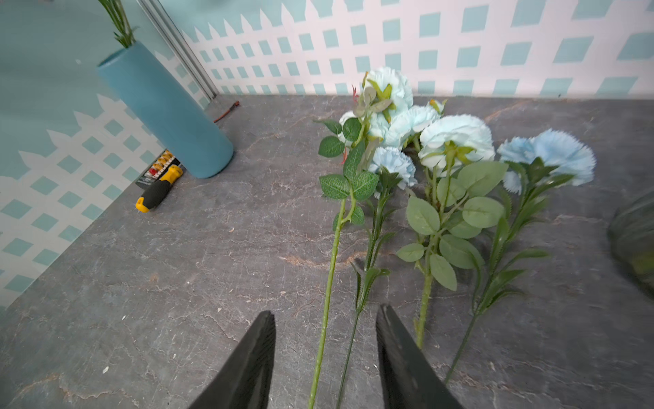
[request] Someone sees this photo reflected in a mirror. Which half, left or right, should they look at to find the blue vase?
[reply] right
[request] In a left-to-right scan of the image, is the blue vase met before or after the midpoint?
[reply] before
